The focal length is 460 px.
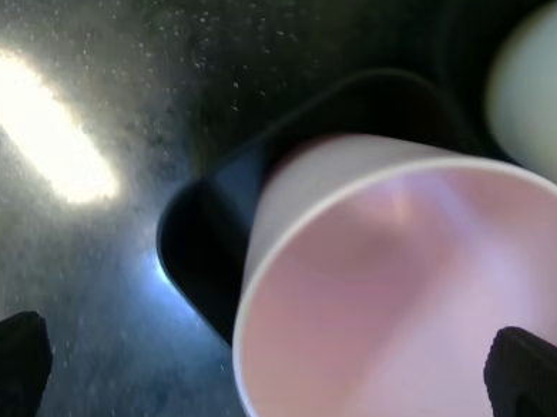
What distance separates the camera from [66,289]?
0.17m

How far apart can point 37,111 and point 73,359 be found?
99 millimetres

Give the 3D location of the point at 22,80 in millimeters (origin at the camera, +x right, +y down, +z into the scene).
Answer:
(-86, -43, 149)

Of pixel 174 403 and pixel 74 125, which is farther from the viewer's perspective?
pixel 174 403

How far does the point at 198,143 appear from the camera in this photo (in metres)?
0.16

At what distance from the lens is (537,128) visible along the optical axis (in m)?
0.13

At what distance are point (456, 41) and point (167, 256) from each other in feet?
0.42

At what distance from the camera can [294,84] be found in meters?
0.16

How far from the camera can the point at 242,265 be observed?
178 mm

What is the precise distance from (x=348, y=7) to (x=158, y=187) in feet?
0.29

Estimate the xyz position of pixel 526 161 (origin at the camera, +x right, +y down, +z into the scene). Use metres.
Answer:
(0.076, -0.014, 0.148)

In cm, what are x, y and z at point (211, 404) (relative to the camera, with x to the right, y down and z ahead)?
(-2.9, 8.4, 19.6)

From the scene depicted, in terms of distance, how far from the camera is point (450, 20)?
16.1 cm

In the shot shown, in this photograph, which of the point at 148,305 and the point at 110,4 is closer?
the point at 110,4

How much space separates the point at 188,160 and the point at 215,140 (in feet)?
0.04

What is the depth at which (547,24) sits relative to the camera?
14.1cm

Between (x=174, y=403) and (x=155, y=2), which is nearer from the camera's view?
(x=155, y=2)

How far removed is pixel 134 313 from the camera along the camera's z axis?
17.9 centimetres

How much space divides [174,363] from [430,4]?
6.49 inches

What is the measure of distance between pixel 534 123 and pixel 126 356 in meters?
0.17

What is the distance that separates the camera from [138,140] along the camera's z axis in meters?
0.16
